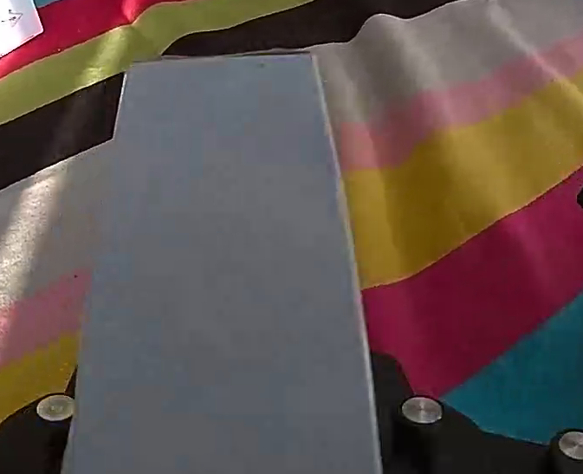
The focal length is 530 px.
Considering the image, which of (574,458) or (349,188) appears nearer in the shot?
(574,458)

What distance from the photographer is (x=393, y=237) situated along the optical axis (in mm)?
213

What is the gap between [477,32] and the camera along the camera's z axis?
0.289 metres

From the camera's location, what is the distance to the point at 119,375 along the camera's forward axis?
0.265ft

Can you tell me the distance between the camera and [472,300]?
0.197 m

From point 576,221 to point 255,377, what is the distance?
0.623 ft

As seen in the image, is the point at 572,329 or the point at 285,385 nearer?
the point at 285,385

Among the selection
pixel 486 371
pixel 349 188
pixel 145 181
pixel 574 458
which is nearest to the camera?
pixel 574 458

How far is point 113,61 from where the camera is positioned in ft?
0.922

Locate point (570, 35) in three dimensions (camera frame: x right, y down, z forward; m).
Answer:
(0.181, -0.120, 0.288)

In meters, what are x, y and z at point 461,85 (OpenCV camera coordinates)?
(0.090, -0.076, 0.262)

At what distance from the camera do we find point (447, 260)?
0.207 meters

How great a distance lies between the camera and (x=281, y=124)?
11.2 cm

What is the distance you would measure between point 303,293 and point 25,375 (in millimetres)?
143

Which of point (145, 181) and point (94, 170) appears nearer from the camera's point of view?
point (145, 181)

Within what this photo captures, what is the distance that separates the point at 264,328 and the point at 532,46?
0.275 metres

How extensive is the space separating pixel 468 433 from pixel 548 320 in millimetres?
132

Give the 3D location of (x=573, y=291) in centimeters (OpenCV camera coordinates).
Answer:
(11.5, 2.6, 19.7)

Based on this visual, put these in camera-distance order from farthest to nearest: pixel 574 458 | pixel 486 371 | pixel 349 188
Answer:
pixel 349 188, pixel 486 371, pixel 574 458

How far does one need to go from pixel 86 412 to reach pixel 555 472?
75mm

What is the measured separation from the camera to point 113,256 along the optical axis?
0.093 meters

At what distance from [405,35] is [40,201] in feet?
0.700

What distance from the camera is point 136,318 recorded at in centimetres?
8.7
